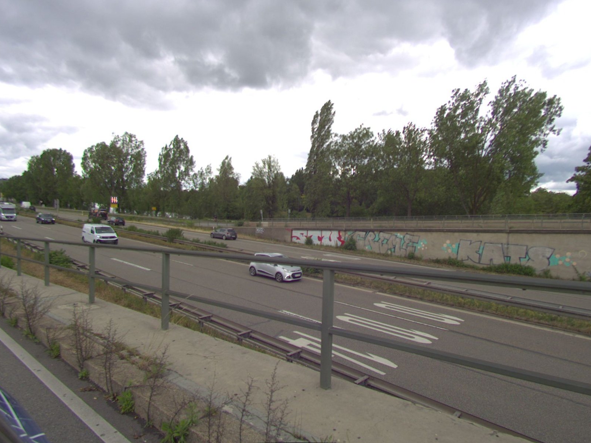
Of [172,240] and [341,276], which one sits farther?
[172,240]

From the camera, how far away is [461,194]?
4883 centimetres

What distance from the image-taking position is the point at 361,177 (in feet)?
149

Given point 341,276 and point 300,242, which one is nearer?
point 341,276

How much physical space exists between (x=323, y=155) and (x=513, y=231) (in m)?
27.4

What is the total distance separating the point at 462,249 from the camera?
3206 centimetres

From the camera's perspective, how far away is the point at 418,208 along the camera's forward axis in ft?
182

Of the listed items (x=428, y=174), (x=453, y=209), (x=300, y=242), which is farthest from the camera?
(x=453, y=209)

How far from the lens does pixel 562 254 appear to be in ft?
89.4

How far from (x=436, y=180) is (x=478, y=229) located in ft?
24.1

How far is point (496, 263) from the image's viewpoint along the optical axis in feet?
99.2

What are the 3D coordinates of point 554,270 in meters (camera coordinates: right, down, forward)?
(19.53, 3.56, 27.55)

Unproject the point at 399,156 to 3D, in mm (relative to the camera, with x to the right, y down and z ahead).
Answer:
(12908, -7786, 45505)

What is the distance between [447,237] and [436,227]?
725cm

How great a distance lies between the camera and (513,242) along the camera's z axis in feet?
96.4

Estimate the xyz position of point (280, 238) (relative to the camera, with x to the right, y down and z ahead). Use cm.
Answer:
(-189, 209, 4693)

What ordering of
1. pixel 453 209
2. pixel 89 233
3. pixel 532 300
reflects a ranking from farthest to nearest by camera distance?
pixel 453 209 → pixel 89 233 → pixel 532 300

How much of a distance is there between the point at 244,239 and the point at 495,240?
1094 inches

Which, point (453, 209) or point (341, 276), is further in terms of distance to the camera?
point (453, 209)

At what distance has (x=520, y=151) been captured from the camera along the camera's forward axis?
38.2m

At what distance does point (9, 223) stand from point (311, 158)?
50768 millimetres

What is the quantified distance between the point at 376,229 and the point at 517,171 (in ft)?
59.3

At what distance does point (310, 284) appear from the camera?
873 inches
